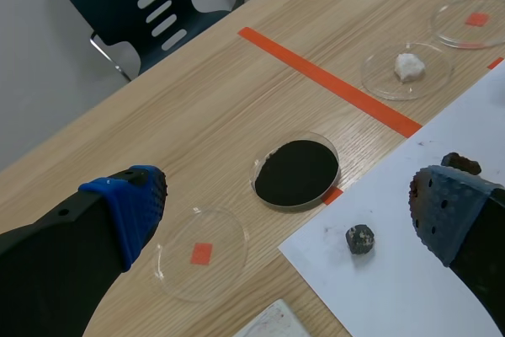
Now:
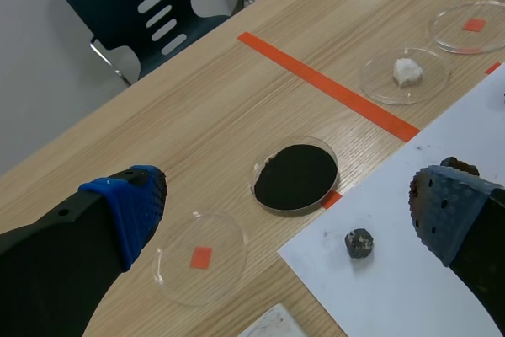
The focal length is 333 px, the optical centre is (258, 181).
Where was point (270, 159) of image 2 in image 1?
[271, 155]
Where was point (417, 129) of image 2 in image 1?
[419, 124]
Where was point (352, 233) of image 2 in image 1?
[353, 229]
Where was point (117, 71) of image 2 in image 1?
[117, 66]
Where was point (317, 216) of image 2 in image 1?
[318, 211]
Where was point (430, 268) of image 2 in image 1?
[431, 264]
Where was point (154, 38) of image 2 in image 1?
[154, 33]
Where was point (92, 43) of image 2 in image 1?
[91, 38]
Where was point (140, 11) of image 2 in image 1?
[140, 6]
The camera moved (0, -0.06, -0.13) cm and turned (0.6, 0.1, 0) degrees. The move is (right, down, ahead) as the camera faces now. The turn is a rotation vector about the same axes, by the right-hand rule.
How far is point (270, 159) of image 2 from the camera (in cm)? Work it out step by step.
Same point in image 1: (271, 155)
Lens distortion: small
Without the rotation = (271, 155) rotated by (-0.6, -0.1, 0) degrees = (270, 159)
Disparity in x = 270 - 270 = 0 px, too small to triangulate
Depth by eye ≈ 34.9 cm
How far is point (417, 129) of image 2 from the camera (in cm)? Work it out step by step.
Same point in image 1: (419, 124)
Lens distortion: small
Without the rotation = (419, 124) rotated by (-0.6, -0.1, 0) degrees = (418, 128)
Disparity in x = 418 - 417 = 1 px, too small to triangulate
Depth by eye ≈ 31.7 cm
